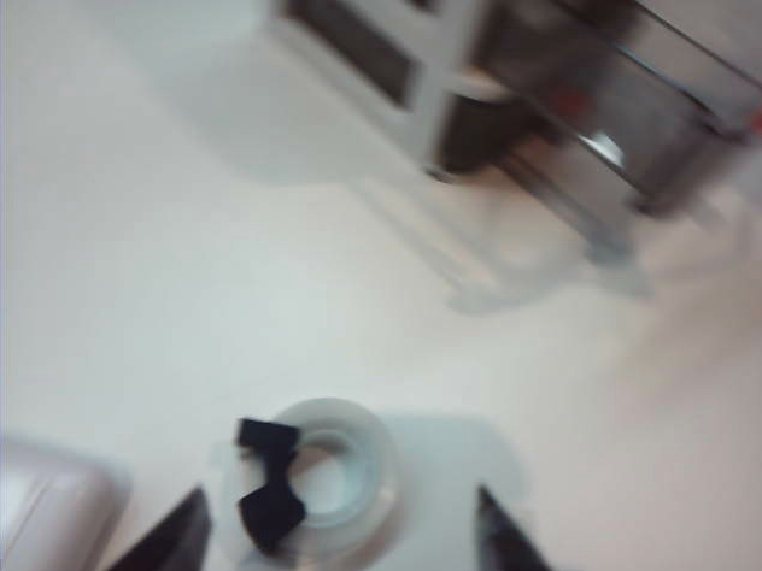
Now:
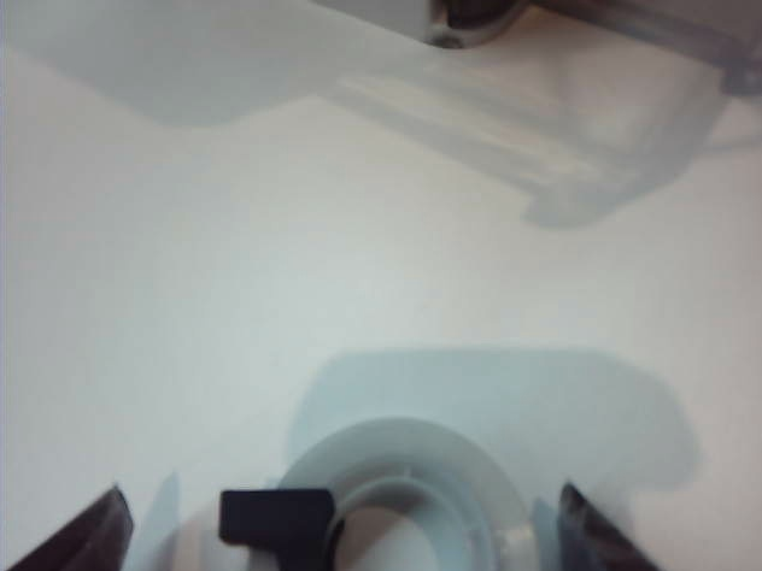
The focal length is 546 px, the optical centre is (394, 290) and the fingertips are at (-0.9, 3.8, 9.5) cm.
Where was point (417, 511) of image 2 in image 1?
[339, 454]
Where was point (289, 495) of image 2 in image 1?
[277, 426]
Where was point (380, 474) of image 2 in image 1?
[328, 427]
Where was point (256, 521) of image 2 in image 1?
[257, 436]
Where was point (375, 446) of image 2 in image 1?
[326, 412]
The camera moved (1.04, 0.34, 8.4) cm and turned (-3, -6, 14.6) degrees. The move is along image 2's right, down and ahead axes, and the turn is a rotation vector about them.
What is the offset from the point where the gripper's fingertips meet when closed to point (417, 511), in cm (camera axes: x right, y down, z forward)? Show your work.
Same point in image 1: (339, 454)
Lens distortion: small
Corrected for the turn = (339, 454) rotated by (3, 6, -14.6) degrees = (435, 425)
Disparity in y = 425 - 511 = -86 px
Pixels from centre = 425 - 290 = 135 px
Depth = (focal length * move down - pixels from centre * move ahead) / disparity = (546 * 0.34 - 135 * 8.4) / (-86) = (185.64 - 1134) / (-86) = -948.36 / (-86) = 11.0 cm
Right of the camera = (x - centre x) * depth / focal length = (417 - 394) * 11.0 / 546 = 0.5 cm
Down from the camera = (y - centre y) * depth / focal length = (511 - 290) * 11.0 / 546 = 4.5 cm
From the fingertips = (right, down, depth) - fingertips = (0.5, 4.5, 11.0) - (-0.9, 3.8, 9.5) = (1.4, 0.7, 1.5) cm
Between the fingers? maybe
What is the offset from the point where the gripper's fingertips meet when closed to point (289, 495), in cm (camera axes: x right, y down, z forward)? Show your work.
Same point in image 1: (277, 426)
Lens distortion: small
Corrected for the turn = (277, 426) rotated by (3, 6, -14.6) degrees = (369, 412)
Disparity in y = 412 - 495 = -83 px
Pixels from centre = 412 - 290 = 122 px
Depth = (focal length * move down - pixels from centre * move ahead) / disparity = (546 * 0.34 - 122 * 8.4) / (-83) = (185.64 - 1024.8) / (-83) = -839.16 / (-83) = 10.1 cm
Right of the camera = (x - centre x) * depth / focal length = (289 - 394) * 10.1 / 546 = -1.9 cm
Down from the camera = (y - centre y) * depth / focal length = (495 - 290) * 10.1 / 546 = 3.8 cm
From the fingertips = (right, down, depth) - fingertips = (-1.9, 3.8, 10.1) - (-0.9, 3.8, 9.5) = (-1.0, 0.0, 0.6) cm
Between the fingers? yes
